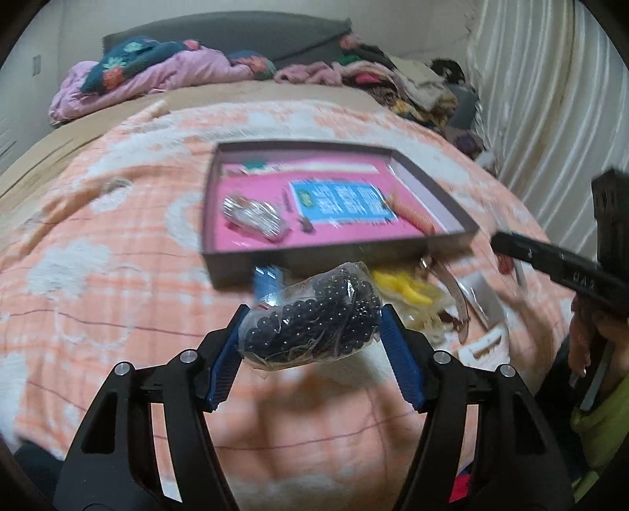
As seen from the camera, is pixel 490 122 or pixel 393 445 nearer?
pixel 393 445

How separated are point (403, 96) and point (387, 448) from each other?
74.48 inches

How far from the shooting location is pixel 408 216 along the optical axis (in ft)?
0.931

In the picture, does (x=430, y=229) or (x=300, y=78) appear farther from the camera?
(x=300, y=78)

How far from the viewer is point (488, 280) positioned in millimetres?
242

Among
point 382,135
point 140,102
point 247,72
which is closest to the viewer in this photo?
point 382,135

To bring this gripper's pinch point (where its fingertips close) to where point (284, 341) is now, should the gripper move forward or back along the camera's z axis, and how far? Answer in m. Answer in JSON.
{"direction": "back", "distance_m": 0.044}

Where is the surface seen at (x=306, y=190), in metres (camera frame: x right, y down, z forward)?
(-0.009, -0.075, 0.297)

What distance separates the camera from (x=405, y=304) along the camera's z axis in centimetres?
18.4

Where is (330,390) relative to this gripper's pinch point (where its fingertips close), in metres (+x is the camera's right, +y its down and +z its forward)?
(0.011, 0.062, 0.017)

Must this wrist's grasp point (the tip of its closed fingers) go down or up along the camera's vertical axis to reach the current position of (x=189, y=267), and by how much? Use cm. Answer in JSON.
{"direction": "up", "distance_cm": 2.0}

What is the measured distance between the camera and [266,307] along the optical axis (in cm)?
9.5

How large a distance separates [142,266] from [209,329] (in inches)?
3.69

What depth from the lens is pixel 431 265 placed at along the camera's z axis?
245mm

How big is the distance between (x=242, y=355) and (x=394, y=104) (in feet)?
5.919

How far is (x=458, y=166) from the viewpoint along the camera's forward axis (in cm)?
51.4

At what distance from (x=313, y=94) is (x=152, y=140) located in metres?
0.801

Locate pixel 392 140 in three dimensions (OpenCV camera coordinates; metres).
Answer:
(0.201, -0.284, 0.558)

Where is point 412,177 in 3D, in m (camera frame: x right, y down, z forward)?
(0.160, -0.117, 0.358)

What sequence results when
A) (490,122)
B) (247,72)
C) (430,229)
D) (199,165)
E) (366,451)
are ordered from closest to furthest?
(366,451)
(430,229)
(199,165)
(247,72)
(490,122)

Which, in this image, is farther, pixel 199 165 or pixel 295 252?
pixel 199 165

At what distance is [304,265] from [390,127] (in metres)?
0.648

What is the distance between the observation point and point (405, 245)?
0.704 feet

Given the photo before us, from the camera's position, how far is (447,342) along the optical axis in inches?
7.28

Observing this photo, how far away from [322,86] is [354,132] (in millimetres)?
900

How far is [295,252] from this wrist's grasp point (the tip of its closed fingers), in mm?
62

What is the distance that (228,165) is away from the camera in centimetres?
32.5
